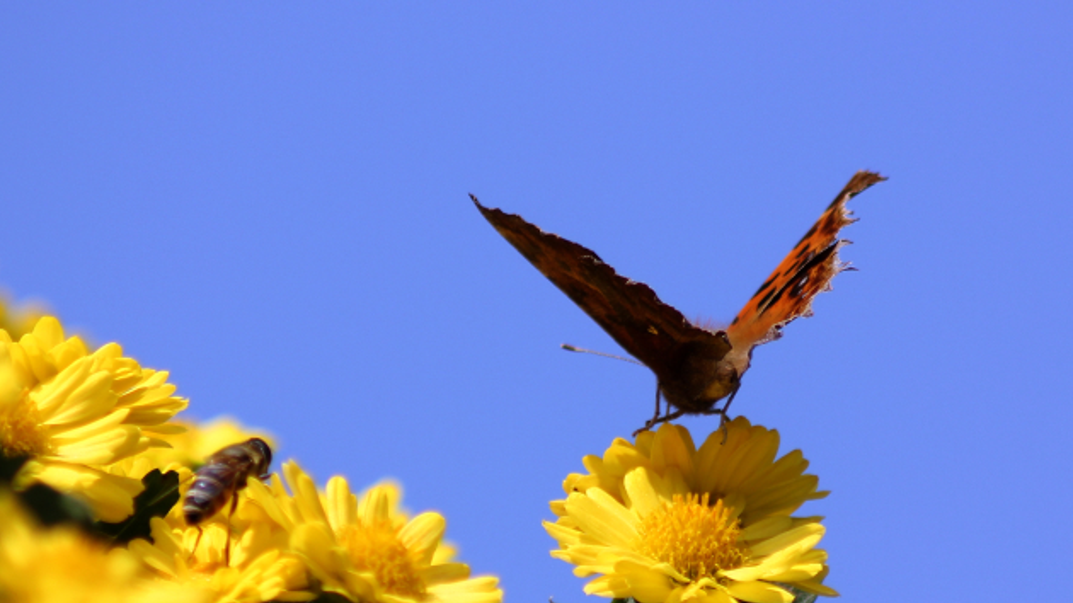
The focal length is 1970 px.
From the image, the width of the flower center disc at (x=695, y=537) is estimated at 14 millimetres.
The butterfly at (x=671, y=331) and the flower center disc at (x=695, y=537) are 34 millimetres apart.
